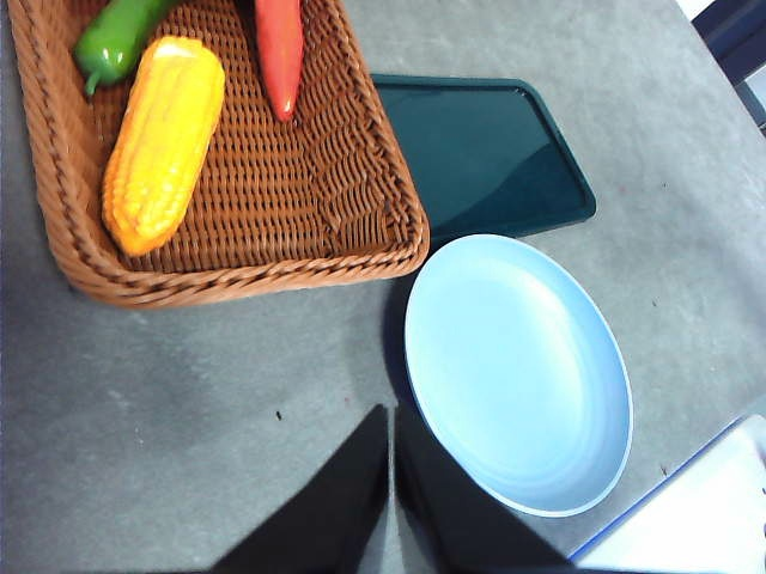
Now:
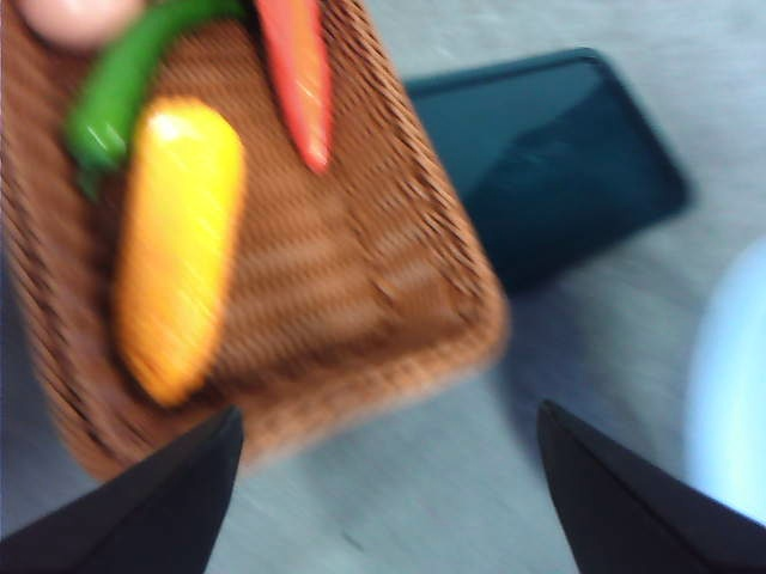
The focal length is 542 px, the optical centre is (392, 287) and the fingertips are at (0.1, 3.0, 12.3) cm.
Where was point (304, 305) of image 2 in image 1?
[264, 225]
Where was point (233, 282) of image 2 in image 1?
[205, 195]
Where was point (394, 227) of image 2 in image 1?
[344, 170]
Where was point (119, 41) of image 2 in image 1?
out of view
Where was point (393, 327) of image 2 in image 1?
[335, 252]
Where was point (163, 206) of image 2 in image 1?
[155, 101]
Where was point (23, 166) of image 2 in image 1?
[52, 58]
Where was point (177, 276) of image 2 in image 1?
[159, 155]
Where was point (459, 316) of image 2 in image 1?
[392, 240]
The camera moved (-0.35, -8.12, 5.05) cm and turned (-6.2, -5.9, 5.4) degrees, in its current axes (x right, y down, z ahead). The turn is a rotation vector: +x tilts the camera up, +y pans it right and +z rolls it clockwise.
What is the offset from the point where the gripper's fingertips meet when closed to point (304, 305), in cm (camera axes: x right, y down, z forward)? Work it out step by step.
Match in image 1: (264, 225)
Lens distortion: small
Without the rotation = (264, 225) rotated by (6.2, 5.9, -5.4) degrees = (312, 176)
Disparity in y = 176 - 305 = -129 px
Pixels from centre = 176 - 287 = -111 px
Depth = (focal length * move down - pixels from centre * move ahead) / disparity = (542 * (-8.12) - (-111) * 5.05) / (-129) = (-4401.04 - (-560.55)) / (-129) = -3840.49 / (-129) = 29.8 cm
Right of the camera = (x - centre x) * depth / focal length = (304 - 392) * 29.8 / 542 = -4.8 cm
Down from the camera = (y - centre y) * depth / focal length = (305 - 287) * 29.8 / 542 = 1.0 cm
From the fingertips = (right, down, depth) - fingertips = (-4.8, 1.0, 29.8) - (0.1, 3.0, 12.3) = (-4.9, -2.0, 17.5) cm
Would the fingertips close on that exact spot? no
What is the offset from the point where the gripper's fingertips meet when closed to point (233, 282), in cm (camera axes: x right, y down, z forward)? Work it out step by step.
Match in image 1: (205, 195)
Lens distortion: small
Without the rotation = (205, 195) rotated by (6.2, 5.9, -5.4) degrees = (252, 153)
Disparity in y = 153 - 282 = -129 px
Pixels from centre = 153 - 287 = -134 px
Depth = (focal length * move down - pixels from centre * move ahead) / disparity = (542 * (-8.12) - (-134) * 5.05) / (-129) = (-4401.04 - (-676.7)) / (-129) = -3724.34 / (-129) = 28.9 cm
Right of the camera = (x - centre x) * depth / focal length = (233 - 392) * 28.9 / 542 = -8.5 cm
Down from the camera = (y - centre y) * depth / focal length = (282 - 287) * 28.9 / 542 = -0.3 cm
From the fingertips = (right, down, depth) - fingertips = (-8.5, -0.3, 28.9) - (0.1, 3.0, 12.3) = (-8.6, -3.3, 16.6) cm
Would the fingertips close on that exact spot? no
